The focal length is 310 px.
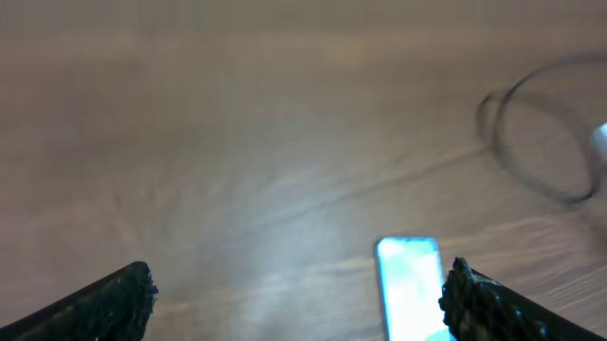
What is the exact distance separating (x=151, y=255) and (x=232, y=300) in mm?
101

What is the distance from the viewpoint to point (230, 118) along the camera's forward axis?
16.37 inches

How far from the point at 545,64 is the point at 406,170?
1.308ft

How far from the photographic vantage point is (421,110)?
478mm

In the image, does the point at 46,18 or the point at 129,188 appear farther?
the point at 46,18

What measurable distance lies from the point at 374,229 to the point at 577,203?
328 mm

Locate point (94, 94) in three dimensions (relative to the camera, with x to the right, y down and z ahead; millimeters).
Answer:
(-274, -100, 397)

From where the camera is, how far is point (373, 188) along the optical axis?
1.338 feet

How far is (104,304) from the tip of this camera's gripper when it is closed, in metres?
0.05

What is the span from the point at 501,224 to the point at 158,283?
435 mm

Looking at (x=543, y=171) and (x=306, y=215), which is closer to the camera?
(x=306, y=215)

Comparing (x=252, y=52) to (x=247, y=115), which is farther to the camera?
(x=252, y=52)

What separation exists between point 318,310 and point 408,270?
0.12 meters

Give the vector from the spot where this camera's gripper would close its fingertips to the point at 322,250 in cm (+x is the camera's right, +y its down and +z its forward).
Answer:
(2.3, 6.0, 26.8)

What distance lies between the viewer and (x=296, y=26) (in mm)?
499

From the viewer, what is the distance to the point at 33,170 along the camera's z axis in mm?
347

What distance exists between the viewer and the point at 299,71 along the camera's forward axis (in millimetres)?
469

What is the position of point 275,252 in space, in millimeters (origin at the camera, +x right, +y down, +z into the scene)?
(-33, 93, 354)

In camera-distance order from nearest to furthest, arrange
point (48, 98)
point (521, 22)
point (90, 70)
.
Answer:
point (48, 98) → point (90, 70) → point (521, 22)

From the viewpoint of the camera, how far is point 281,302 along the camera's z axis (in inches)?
13.12

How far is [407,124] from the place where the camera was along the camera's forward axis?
462 mm

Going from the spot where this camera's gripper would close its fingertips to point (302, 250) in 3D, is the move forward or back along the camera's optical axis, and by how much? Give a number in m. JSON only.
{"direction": "forward", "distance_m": 0.264}

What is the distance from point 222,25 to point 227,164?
0.762 feet

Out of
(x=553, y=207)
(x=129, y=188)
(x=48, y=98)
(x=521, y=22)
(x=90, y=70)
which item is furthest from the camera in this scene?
(x=521, y=22)

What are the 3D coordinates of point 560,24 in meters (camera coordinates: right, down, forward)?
(0.532, -0.307, 0.635)

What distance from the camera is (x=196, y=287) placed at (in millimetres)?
325

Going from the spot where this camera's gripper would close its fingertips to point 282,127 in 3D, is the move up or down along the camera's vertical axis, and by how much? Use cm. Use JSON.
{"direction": "up", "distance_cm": 9.4}
